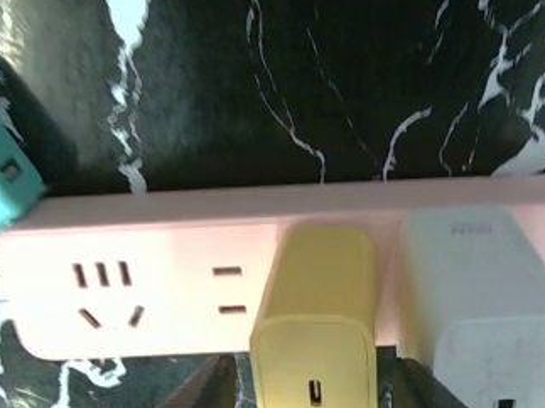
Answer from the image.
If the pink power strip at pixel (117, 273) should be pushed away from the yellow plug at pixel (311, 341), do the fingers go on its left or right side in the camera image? right
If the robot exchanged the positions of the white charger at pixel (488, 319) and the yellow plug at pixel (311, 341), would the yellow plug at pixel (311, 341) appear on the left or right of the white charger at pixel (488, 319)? right
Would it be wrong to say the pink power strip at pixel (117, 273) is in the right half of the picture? yes
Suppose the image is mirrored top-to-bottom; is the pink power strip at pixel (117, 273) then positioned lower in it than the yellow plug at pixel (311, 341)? yes
